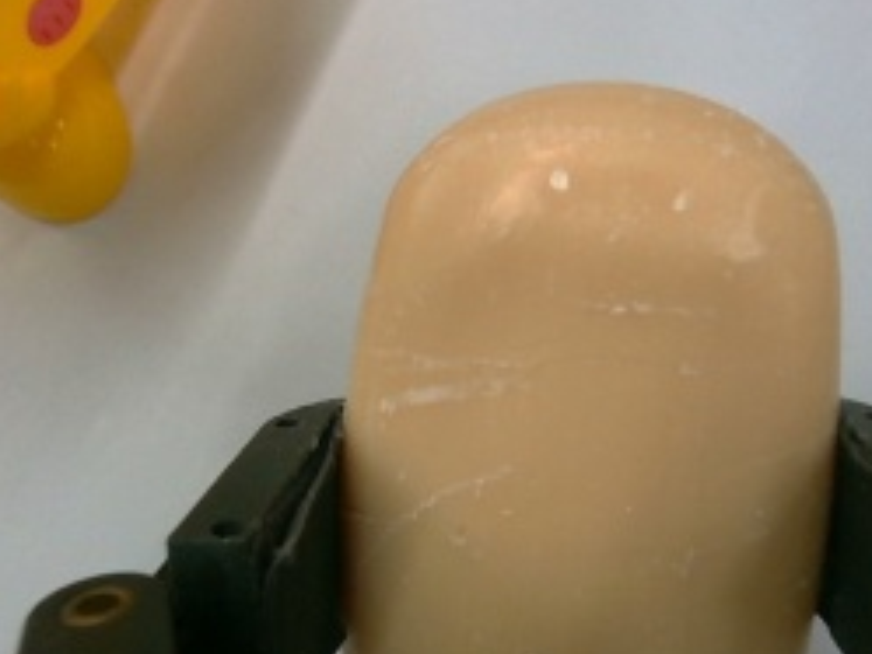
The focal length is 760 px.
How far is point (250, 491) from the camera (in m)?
0.076
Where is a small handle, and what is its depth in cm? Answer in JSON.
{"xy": [61, 155], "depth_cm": 13.2}
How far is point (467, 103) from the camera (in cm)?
14.5
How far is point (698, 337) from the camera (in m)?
0.077
